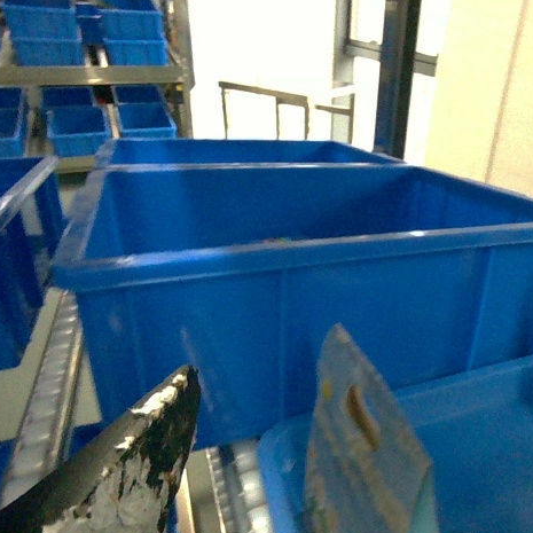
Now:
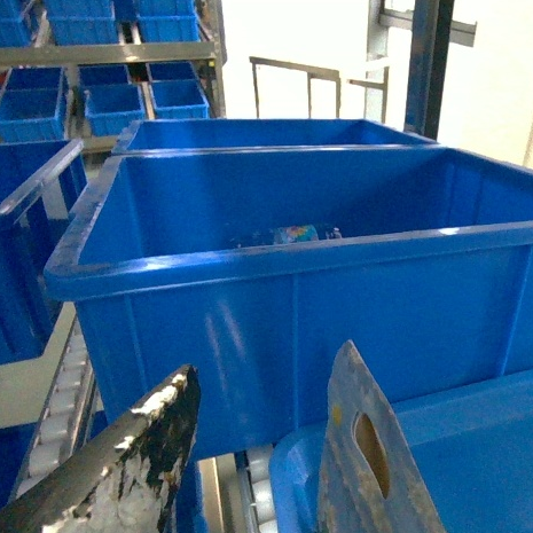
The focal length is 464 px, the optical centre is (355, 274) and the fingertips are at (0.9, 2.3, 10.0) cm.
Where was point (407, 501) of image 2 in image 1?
[395, 446]
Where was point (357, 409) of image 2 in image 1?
[346, 382]
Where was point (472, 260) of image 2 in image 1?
[440, 260]
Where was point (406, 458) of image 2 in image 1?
[393, 411]
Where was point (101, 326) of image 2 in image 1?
[101, 320]
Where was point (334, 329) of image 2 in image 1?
[317, 325]
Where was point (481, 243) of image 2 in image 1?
[448, 244]
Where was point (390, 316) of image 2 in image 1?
[367, 312]
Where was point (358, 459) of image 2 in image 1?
[348, 425]
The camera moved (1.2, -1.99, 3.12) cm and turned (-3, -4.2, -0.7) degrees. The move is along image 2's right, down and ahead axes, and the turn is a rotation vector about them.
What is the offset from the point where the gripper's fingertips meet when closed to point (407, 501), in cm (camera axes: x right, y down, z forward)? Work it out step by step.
In image 1: (395, 446)
Lens distortion: small
With the camera's turn undone = (395, 446) rotated by (3, 4.2, 0.7) degrees = (427, 421)
Disparity in y = 421 - 501 = -80 px
Pixels from centre = 421 - 274 = 147 px
Depth = (focal length * move down - pixels from centre * move ahead) / disparity = (464 * (-1.99) - 147 * 3.12) / (-80) = (-923.36 - 458.64) / (-80) = -1382 / (-80) = 17.3 cm
Right of the camera = (x - centre x) * depth / focal length = (407 - 355) * 17.3 / 464 = 1.9 cm
Down from the camera = (y - centre y) * depth / focal length = (501 - 274) * 17.3 / 464 = 8.5 cm
Offset = (right, down, depth) - fingertips = (1.9, 8.5, 17.3) - (0.9, 2.3, 10.0) = (1.0, 6.2, 7.3) cm
Is that point where the fingertips would close? no
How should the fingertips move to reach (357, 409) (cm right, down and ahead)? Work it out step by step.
In image 1: (346, 382)
Lens distortion: small
With the camera's turn undone = (346, 382) rotated by (3, 4.2, 0.7) degrees = (379, 357)
Disparity in y = 357 - 409 = -52 px
Pixels from centre = 357 - 274 = 83 px
Depth = (focal length * move down - pixels from centre * move ahead) / disparity = (464 * (-1.99) - 83 * 3.12) / (-52) = (-923.36 - 258.96) / (-52) = -1182.32 / (-52) = 22.7 cm
Right of the camera = (x - centre x) * depth / focal length = (357 - 355) * 22.7 / 464 = 0.1 cm
Down from the camera = (y - centre y) * depth / focal length = (409 - 274) * 22.7 / 464 = 6.6 cm
Offset = (right, down, depth) - fingertips = (0.1, 6.6, 22.7) - (0.9, 2.3, 10.0) = (-0.8, 4.3, 12.7) cm
Is that point where the fingertips would close? no
